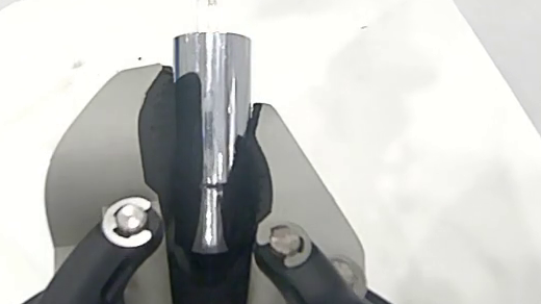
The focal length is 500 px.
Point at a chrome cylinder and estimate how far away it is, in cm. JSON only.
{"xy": [209, 55], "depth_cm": 11.3}
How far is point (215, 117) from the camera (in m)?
0.110
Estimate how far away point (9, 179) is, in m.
0.447
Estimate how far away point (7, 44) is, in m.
0.660
